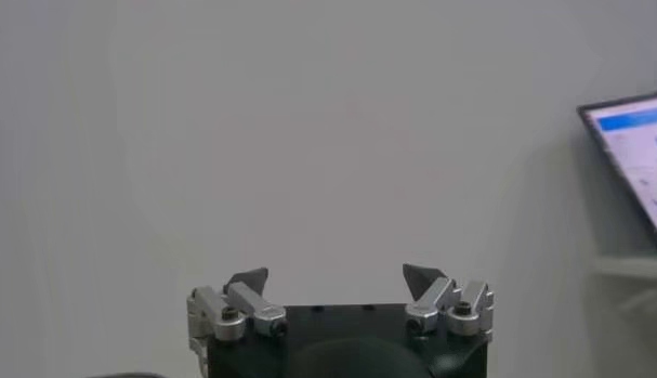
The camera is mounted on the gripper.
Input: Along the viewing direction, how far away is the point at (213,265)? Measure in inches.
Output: 23.8 inches
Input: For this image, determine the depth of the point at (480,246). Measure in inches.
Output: 23.2 inches
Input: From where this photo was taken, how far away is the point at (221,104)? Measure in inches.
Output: 24.8 inches
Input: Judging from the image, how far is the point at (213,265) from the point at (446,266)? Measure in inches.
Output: 15.4 inches
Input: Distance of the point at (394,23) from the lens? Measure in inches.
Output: 25.0 inches
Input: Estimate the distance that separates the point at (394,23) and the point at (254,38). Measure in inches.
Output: 9.8 inches
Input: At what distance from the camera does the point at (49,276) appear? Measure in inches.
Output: 23.8 inches
